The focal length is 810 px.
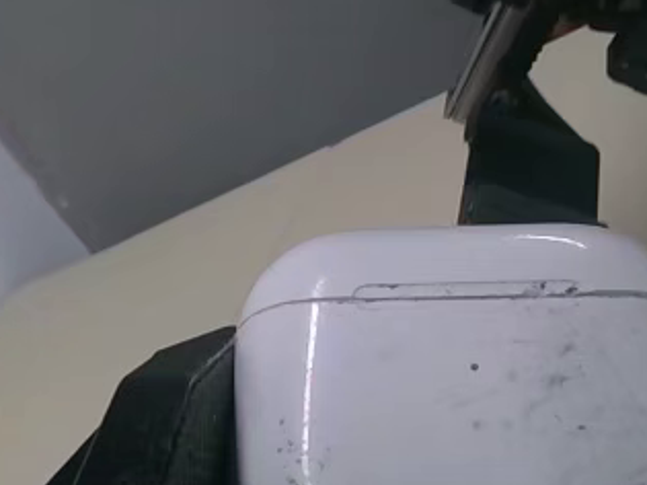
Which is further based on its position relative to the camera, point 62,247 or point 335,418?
point 62,247

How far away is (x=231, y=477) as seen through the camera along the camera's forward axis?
3.20 inches

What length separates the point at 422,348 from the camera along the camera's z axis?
0.08m

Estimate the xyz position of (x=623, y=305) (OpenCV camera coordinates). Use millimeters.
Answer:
(32, 7, 83)

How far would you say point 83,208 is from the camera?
914mm

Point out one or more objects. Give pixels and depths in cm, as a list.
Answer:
- white earbud case (483, 407): 7.7 cm

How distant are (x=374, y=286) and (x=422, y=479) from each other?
0.071ft

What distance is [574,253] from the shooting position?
0.09 m

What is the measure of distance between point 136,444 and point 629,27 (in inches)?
4.54

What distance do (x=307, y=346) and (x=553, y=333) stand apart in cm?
2.5

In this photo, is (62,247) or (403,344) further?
(62,247)

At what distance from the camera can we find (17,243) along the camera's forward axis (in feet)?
2.85

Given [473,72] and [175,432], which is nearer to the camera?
[175,432]

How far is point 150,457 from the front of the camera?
0.07m

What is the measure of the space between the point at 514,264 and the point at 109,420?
1.73 inches

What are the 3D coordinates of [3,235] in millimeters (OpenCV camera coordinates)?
(-327, -6, 858)

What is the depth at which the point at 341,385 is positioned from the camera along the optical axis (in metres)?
0.08

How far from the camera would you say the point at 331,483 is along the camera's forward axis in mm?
75
